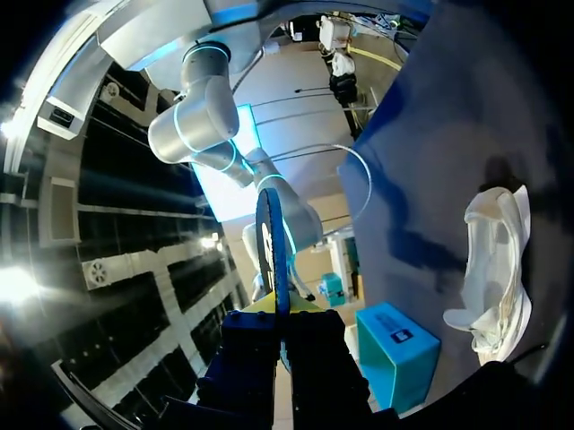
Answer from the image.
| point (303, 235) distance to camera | 0.41 m. |
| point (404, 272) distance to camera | 0.49 m. |
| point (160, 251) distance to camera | 4.54 m. |
